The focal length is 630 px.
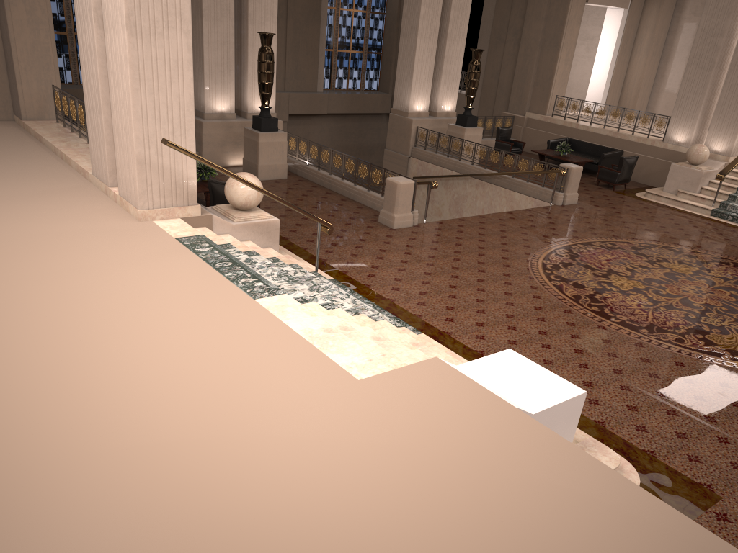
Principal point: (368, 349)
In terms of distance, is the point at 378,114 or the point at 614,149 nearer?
the point at 614,149

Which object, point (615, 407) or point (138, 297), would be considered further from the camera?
point (615, 407)

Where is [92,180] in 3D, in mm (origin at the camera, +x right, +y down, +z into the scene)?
(-3641, -2228, 8365)

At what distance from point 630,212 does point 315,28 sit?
13.2m

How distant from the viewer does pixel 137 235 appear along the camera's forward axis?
682cm

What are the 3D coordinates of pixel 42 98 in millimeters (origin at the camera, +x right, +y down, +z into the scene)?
(-5710, -4399, 11118)

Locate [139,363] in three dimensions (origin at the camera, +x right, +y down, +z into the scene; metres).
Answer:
(-1.62, 0.10, 4.47)

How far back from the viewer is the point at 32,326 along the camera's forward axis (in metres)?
4.81

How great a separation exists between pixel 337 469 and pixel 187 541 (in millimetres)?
939

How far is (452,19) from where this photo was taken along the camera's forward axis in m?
16.5

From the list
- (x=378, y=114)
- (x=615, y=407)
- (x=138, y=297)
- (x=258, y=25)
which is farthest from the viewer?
(x=378, y=114)

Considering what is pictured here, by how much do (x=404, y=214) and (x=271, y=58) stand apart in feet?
14.6

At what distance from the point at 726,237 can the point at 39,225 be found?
12.3 meters

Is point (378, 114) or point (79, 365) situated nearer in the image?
point (79, 365)

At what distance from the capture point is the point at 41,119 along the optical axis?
11.2 m

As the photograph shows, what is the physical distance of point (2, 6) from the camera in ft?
34.1

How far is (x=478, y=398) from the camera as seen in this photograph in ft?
14.7

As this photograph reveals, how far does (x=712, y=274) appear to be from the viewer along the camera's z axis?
34.9 feet

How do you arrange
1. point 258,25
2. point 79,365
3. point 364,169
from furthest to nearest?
point 258,25 → point 364,169 → point 79,365

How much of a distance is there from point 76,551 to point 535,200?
43.1ft

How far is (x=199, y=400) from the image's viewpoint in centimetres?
414

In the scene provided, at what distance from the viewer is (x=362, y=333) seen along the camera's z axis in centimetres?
554

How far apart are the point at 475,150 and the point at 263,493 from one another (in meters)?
13.7
